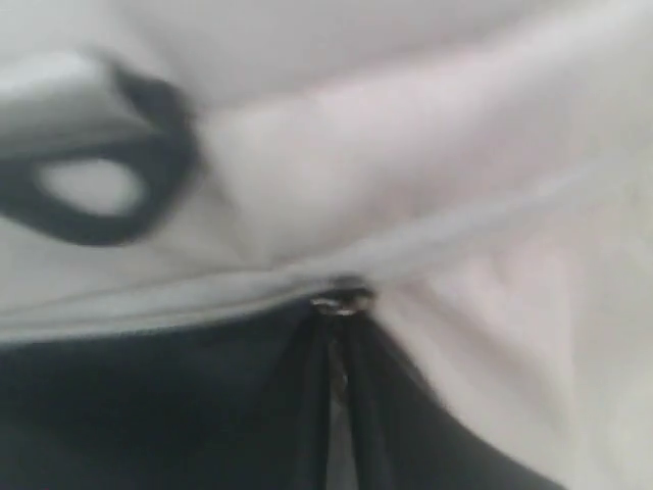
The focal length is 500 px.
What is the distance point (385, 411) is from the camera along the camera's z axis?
0.255 feet

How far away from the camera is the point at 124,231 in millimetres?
113

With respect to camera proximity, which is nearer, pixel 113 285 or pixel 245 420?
pixel 245 420

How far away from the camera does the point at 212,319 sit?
0.398 feet

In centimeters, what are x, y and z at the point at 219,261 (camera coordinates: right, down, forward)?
(-2.5, 0.9, 11.8)

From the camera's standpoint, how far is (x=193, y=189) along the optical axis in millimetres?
111

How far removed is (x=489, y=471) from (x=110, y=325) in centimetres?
9.1

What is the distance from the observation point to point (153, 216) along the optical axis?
112mm

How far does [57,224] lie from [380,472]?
0.086 m

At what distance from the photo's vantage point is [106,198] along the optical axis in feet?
0.358

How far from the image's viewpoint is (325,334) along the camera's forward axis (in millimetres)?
108

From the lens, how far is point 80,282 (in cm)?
11.5

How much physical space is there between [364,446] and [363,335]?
35 mm

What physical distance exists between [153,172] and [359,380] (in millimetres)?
61

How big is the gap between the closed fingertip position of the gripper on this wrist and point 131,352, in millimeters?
48

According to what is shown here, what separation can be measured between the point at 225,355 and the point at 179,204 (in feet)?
0.129

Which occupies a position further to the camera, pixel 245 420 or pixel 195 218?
pixel 195 218

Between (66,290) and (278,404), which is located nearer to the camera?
(278,404)

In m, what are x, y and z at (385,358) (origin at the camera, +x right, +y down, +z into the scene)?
(0.011, 0.025, 0.095)

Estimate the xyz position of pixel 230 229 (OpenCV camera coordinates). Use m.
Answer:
(-0.022, 0.001, 0.114)

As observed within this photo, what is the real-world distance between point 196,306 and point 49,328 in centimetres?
3.3

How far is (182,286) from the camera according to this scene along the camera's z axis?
11.9 centimetres

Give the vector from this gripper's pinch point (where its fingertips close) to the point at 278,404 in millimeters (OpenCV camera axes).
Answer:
(-9, -5, -39)
